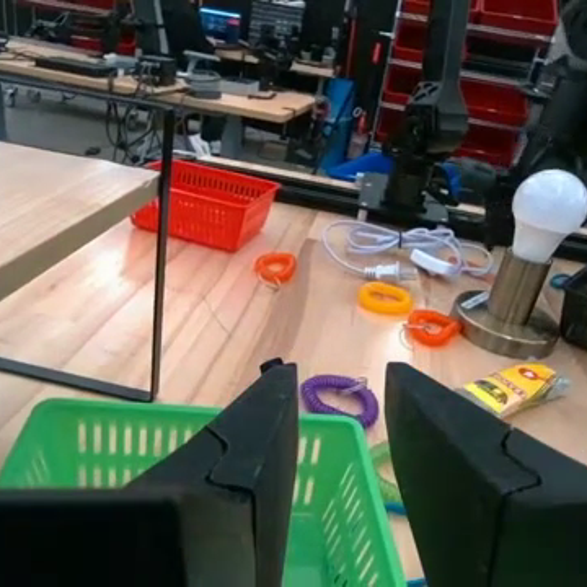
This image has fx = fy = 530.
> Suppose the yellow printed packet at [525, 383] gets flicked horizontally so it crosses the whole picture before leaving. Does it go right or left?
left
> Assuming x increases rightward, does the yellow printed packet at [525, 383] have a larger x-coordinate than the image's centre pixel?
yes
